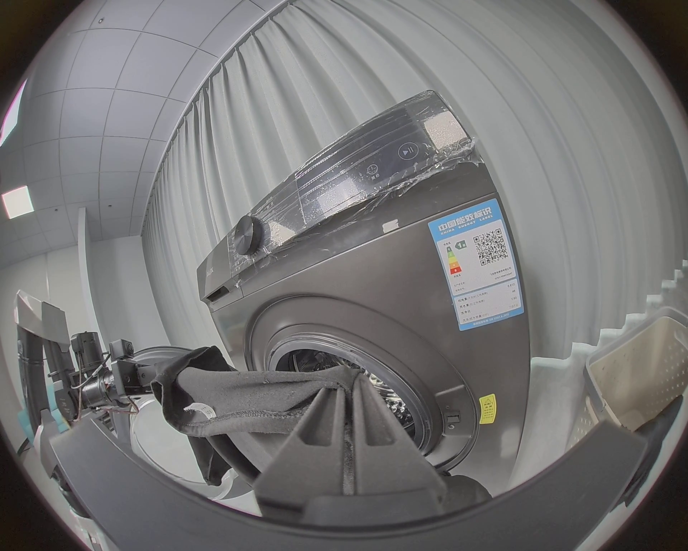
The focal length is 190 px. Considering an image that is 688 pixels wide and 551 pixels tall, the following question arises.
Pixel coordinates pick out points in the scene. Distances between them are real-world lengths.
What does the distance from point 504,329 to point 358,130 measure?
25.2 cm

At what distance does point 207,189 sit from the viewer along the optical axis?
1.135 metres

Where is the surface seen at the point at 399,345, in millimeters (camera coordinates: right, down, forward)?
(64, 83, 205)

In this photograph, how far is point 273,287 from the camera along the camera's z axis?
265 mm

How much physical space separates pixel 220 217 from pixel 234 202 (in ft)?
0.570

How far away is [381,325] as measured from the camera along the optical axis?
209 millimetres

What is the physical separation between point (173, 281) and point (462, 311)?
2.826m

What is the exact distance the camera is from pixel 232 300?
1.095ft

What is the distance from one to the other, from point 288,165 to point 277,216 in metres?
0.831

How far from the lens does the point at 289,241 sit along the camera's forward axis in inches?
8.73

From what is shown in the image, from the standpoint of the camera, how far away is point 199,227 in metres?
1.264

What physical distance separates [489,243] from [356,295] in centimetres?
14.3

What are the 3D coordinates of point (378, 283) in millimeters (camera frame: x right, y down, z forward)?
(35, 9, 193)

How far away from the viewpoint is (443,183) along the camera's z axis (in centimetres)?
14.2

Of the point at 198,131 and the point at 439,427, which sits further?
the point at 198,131

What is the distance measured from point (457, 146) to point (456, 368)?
0.219 metres

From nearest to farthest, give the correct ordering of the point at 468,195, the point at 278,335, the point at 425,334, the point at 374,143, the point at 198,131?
the point at 468,195, the point at 374,143, the point at 425,334, the point at 278,335, the point at 198,131

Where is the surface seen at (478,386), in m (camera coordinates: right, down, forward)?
(0.152, 0.127, 0.164)

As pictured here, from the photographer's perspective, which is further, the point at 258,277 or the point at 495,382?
the point at 258,277

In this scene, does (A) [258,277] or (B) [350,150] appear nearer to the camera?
(B) [350,150]

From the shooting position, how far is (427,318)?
0.583ft

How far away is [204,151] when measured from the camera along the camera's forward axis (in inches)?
43.10

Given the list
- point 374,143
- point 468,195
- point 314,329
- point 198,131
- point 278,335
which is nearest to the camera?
point 468,195
